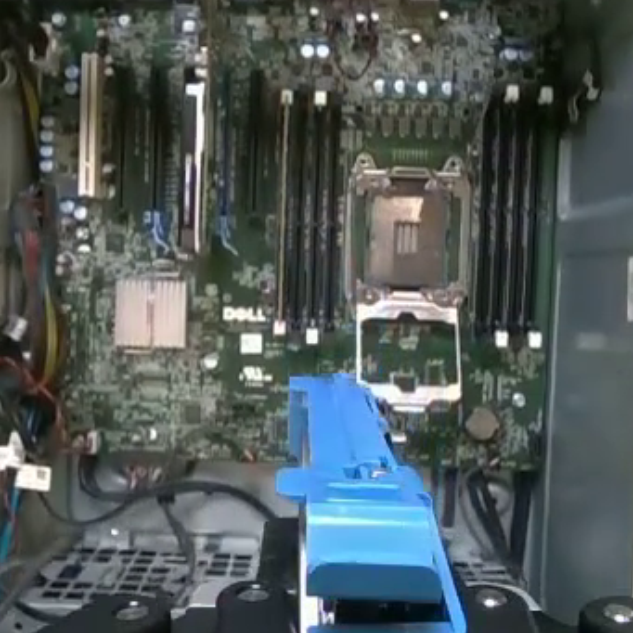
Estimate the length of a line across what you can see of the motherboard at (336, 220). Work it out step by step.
True span ~ 30.4 cm
Opposite edges: (59, 217), (549, 223)
Span in pixels = sqrt((549 - 59)**2 + (223 - 217)**2) = 490 px
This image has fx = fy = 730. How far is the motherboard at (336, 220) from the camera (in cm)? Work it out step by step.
Depth = focal length * true span / span in pixels = 730 * 30.4 / 490 = 45.3 cm
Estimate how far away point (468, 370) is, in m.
0.459
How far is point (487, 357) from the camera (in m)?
0.459
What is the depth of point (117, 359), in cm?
46.0
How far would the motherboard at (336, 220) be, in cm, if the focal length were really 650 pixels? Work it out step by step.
Depth = focal length * true span / span in pixels = 650 * 30.4 / 490 = 40.3 cm
